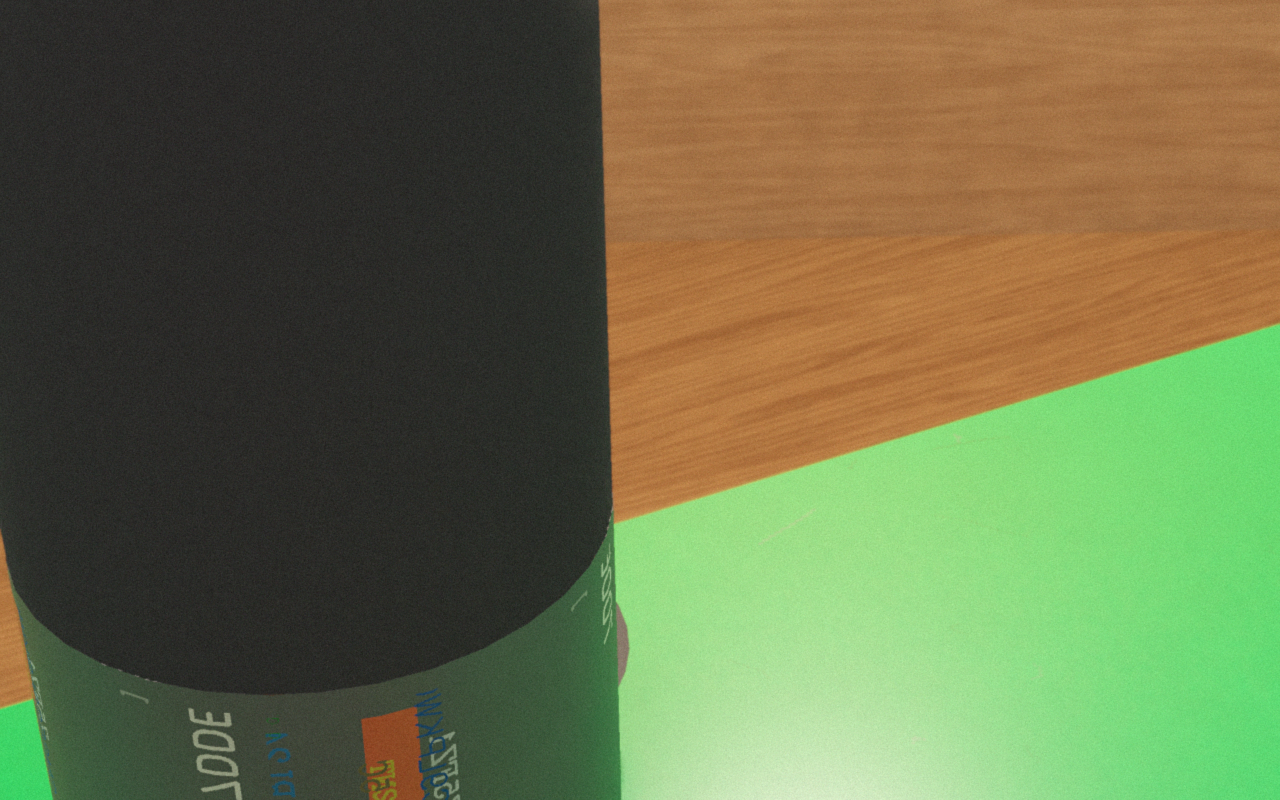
As far as I can tell, the spot at <915, 184> is 2584 millimetres from the camera.
From the spot at <619, 495> to the spot at <304, 626> it is 1899 millimetres.
The distance from the camera to the spot at <619, 495> is 2203 millimetres.
Looking through the camera, the spot at <481, 627> is about 316 millimetres away.
From the viewpoint of this photo, the spot at <478, 674> is 319 millimetres away.
